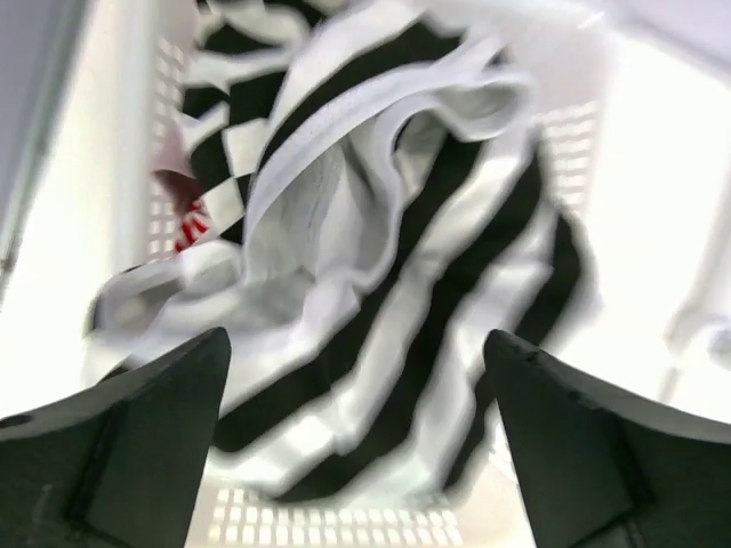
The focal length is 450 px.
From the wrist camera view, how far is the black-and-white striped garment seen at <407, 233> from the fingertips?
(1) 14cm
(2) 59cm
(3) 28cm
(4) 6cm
(4)
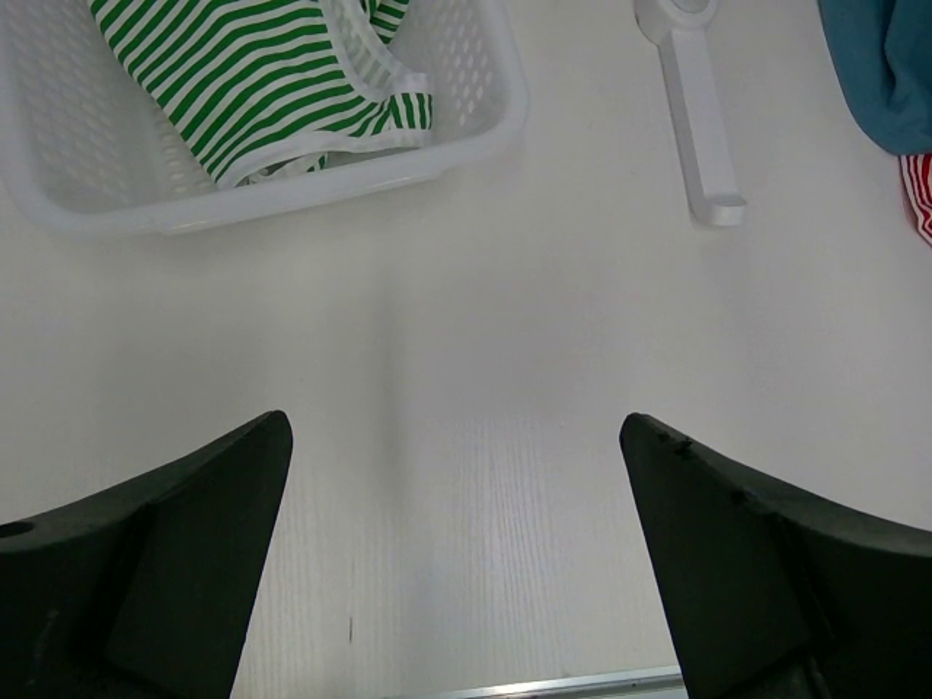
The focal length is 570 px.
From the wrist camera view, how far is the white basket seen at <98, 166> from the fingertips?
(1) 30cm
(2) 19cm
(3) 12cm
(1)
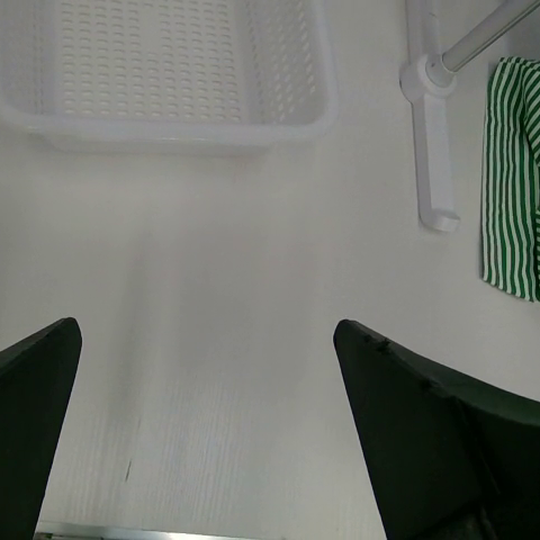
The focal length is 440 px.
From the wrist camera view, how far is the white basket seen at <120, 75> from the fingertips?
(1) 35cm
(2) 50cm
(1)
